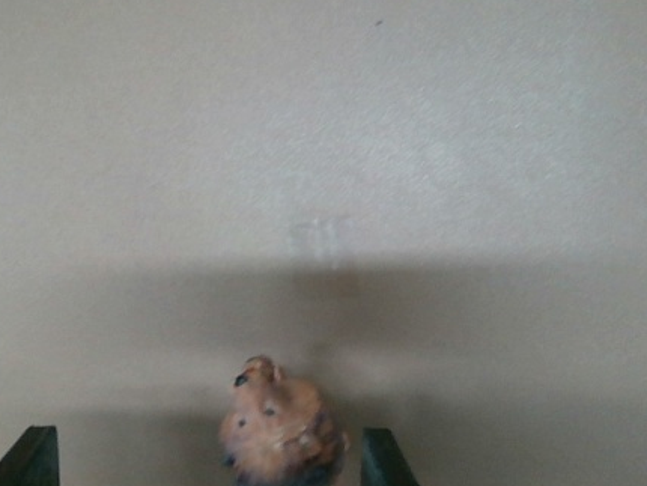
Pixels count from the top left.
Operator: Relative to the gripper, how far over to the left or right is the lion statue at (280, 461)? Answer in centimeters.
Robot: Right 1.9 cm
